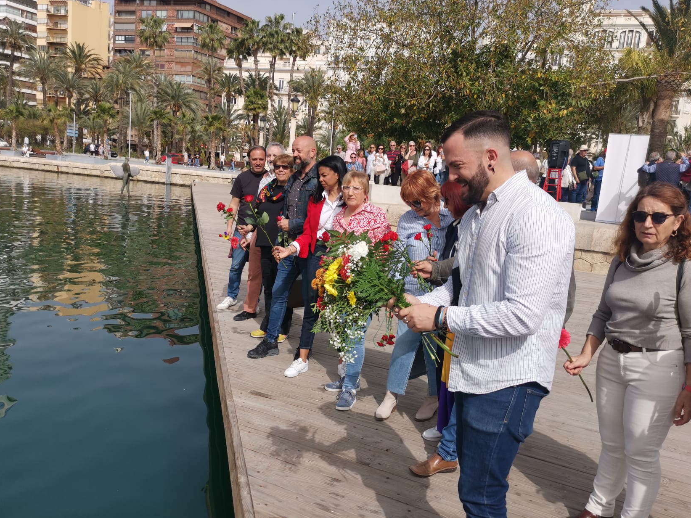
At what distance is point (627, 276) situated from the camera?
300cm

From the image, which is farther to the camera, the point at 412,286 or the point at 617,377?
the point at 412,286

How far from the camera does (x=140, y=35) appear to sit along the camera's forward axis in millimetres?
72728

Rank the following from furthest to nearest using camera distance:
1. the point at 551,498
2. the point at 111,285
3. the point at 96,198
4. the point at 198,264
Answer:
the point at 96,198 > the point at 198,264 > the point at 111,285 > the point at 551,498

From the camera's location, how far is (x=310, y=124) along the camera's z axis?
52.5 meters

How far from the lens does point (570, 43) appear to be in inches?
567

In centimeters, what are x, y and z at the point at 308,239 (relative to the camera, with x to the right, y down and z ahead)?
(-36, -19, 550)

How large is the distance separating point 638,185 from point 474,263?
13.2 m

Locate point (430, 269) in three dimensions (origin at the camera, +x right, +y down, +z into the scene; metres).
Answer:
(0.49, 0.06, 3.30)

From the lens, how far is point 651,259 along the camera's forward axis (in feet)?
9.49

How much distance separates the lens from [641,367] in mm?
2882

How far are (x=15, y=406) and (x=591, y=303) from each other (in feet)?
27.8

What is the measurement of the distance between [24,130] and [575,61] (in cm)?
7040

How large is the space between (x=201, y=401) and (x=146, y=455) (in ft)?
4.44

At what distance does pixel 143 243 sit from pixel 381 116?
7603 millimetres

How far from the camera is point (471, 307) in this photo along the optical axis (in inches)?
86.3

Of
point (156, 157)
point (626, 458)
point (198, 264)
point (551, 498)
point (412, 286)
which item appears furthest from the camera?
point (156, 157)

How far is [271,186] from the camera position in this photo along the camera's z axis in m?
6.61

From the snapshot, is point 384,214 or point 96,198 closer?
point 384,214

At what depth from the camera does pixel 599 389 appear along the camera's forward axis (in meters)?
3.12

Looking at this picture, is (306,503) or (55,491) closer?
(306,503)

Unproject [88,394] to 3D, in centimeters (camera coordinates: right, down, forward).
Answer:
(-285, 150, 635)

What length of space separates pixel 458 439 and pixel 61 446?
423 centimetres
